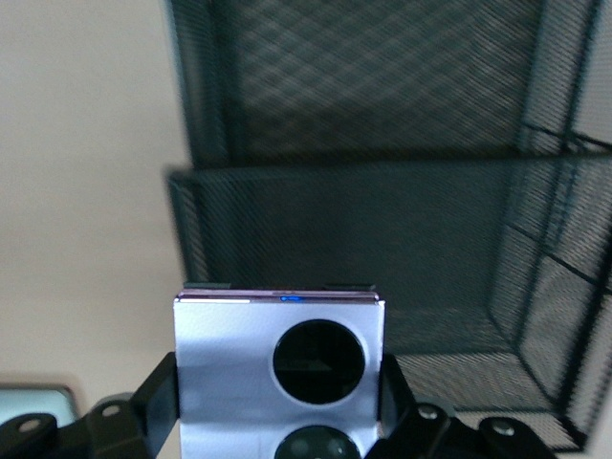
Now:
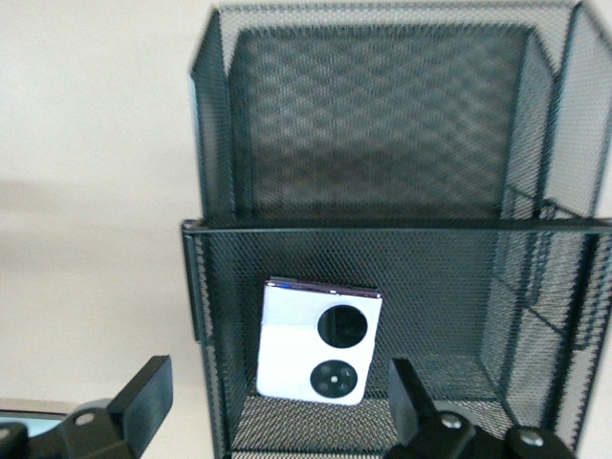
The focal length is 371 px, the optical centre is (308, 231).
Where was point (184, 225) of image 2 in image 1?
[169, 173]
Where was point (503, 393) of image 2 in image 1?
[516, 343]
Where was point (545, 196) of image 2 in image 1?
[574, 129]
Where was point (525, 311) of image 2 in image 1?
[546, 258]
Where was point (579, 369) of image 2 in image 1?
[610, 315]
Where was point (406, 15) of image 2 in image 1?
out of view
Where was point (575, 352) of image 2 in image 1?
[605, 297]
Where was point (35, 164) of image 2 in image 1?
out of view
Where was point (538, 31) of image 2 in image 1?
out of view
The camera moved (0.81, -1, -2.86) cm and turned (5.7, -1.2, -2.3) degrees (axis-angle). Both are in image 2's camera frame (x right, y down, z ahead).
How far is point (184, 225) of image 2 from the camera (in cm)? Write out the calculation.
Same point in image 1: (169, 173)
Lens distortion: small
Without the rotation = (169, 173) rotated by (-5.7, 1.2, 2.3) degrees = (181, 205)
Parallax in y = 205 - 225 = -20 px
Pixels from centre = 205 - 231 = -26 px
Depth = (focal length * move down - pixels from centre * move ahead) / parallax = (371 * (-1) - (-26) * (-2.86)) / (-20) = (-371 - 74.36) / (-20) = -445.36 / (-20) = 22.3 cm
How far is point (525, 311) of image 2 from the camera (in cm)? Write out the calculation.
Same point in image 1: (546, 258)
Lens distortion: small
Without the rotation = (546, 258) rotated by (-5.7, 1.2, 2.3) degrees = (558, 306)
Parallax in x = 558 - 525 = 33 px
Pixels from centre = 558 - 308 = 250 px
Depth = (focal length * move right - pixels from centre * move ahead) / parallax = (371 * 0.81 - 250 * (-2.86)) / 33 = (300.51 - (-715)) / 33 = 1015.51 / 33 = 30.8 cm
